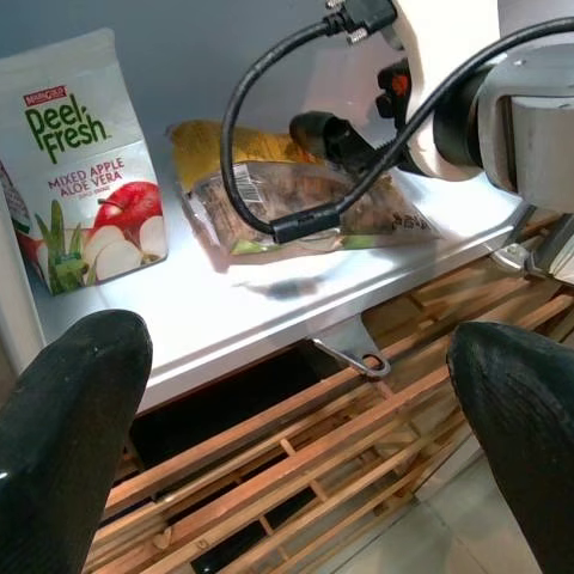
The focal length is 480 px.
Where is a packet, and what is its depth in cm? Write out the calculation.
Location: (73, 164)
Edge pixels: (40, 48), (106, 279)
Size in the image = sqrt((106 - 40)^2 + (279 - 48)^2) = 240 px
Actual size: about 11.4 cm
Distance from the camera = focal length * actual size / size in the image = 480 * 11.4 / 240 = 22.8 cm
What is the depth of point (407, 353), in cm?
31.3
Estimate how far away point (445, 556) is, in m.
0.81
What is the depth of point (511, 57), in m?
0.19
